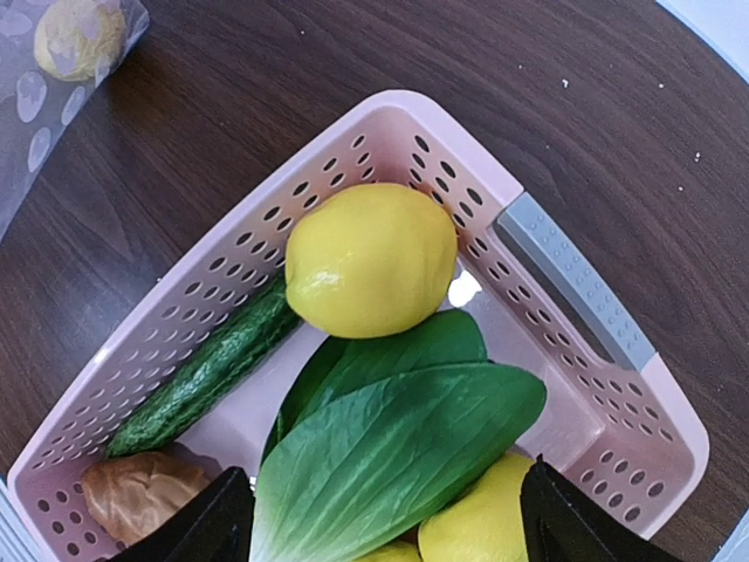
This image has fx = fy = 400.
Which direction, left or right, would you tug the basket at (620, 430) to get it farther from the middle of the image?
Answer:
right
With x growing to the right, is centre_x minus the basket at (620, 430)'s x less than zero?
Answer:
yes
